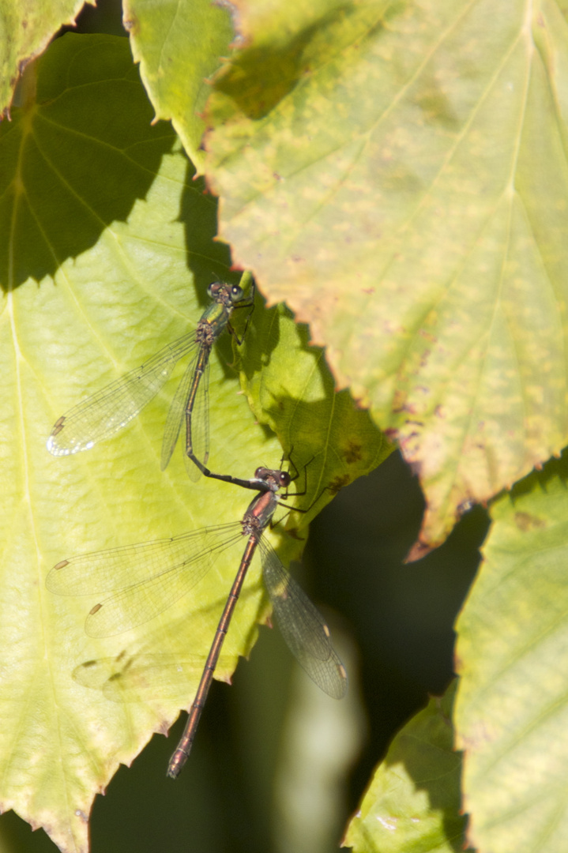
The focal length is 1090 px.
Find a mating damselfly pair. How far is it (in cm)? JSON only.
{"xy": [197, 548], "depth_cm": 13.7}
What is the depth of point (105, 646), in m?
0.13
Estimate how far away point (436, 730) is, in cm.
13.2
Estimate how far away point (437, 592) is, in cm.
17.6
